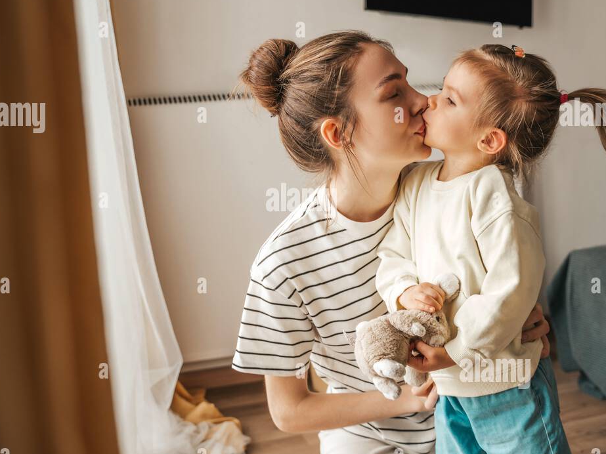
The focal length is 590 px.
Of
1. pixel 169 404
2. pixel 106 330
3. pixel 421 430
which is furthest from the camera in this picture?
pixel 169 404

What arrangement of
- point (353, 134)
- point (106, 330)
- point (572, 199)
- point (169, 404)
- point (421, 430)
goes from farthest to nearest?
point (572, 199) → point (169, 404) → point (106, 330) → point (421, 430) → point (353, 134)

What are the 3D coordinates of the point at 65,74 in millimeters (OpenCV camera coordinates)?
(-393, -252, 973)

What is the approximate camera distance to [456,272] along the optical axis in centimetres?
70

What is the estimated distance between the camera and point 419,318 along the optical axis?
2.13ft

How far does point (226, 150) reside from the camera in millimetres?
1685

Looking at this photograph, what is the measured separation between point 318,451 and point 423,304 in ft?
2.71

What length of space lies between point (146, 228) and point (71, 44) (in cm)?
43

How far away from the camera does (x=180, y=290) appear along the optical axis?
1.56 meters

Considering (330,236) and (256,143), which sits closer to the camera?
(330,236)

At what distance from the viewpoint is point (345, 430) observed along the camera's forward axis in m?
0.96

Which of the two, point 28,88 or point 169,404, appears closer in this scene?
point 28,88

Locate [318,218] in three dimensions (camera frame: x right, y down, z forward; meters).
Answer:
(0.02, -0.01, 0.86)

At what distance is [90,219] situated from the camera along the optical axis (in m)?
0.98

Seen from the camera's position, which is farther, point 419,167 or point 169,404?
point 169,404

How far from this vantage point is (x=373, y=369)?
0.64 metres

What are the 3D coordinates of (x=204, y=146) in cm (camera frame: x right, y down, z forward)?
(-28, -23, 168)

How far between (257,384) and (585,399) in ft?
3.37

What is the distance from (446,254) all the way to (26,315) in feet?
2.07

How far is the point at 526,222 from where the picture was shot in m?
0.69

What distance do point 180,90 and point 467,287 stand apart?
1.29m

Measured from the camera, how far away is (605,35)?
2099mm

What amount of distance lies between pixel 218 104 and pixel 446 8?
71cm
